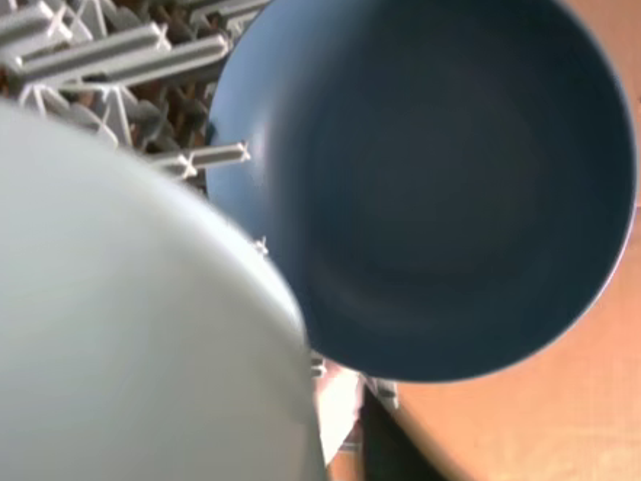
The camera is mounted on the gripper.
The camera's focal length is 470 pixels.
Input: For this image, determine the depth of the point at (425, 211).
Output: 26.0 cm
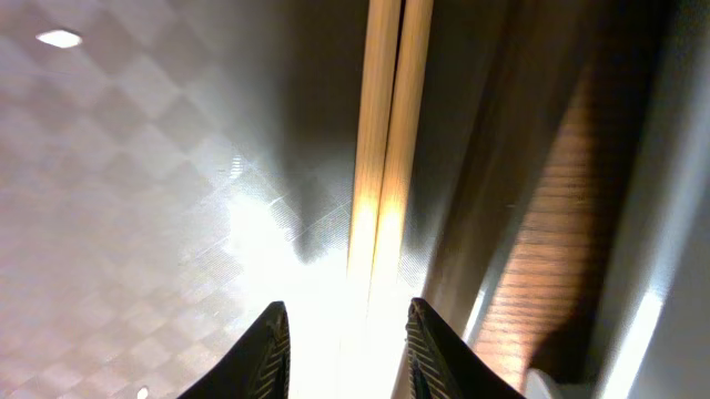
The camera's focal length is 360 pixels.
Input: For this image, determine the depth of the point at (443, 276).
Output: 10.8 cm
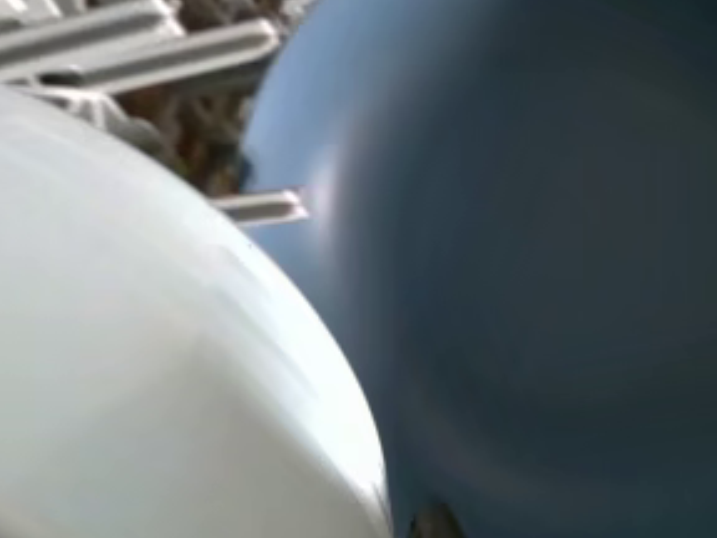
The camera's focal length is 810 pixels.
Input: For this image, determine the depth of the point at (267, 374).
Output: 7.5 cm
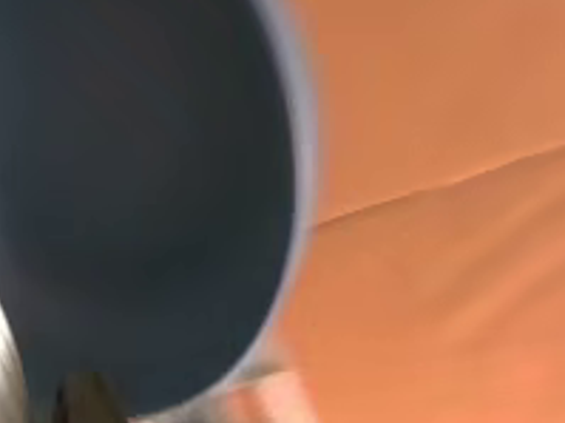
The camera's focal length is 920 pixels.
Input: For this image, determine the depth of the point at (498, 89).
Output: 65.9 cm
